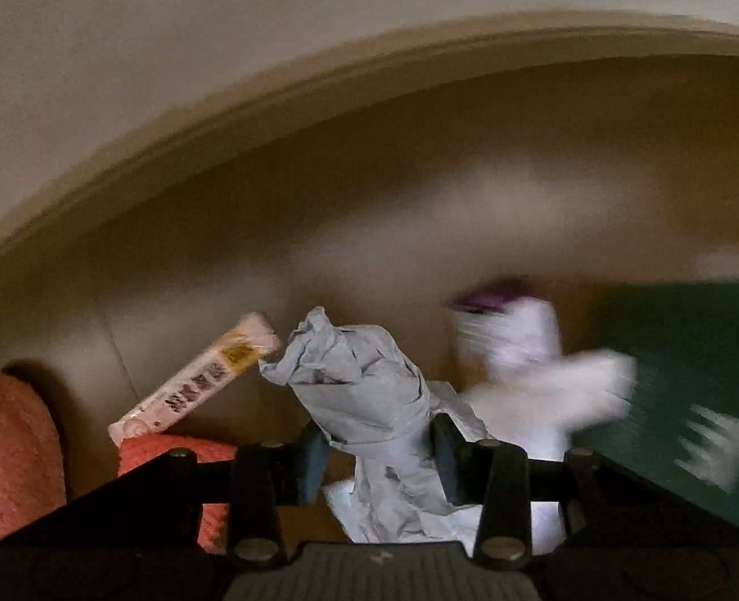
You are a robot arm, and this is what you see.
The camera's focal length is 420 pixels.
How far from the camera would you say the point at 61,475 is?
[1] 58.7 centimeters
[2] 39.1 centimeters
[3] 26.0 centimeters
3
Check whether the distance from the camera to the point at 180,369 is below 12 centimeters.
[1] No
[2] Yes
1
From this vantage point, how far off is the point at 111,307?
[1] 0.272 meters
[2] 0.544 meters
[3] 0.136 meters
1
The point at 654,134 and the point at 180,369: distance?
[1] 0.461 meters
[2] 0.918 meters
1
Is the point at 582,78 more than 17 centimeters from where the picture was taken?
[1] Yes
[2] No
1
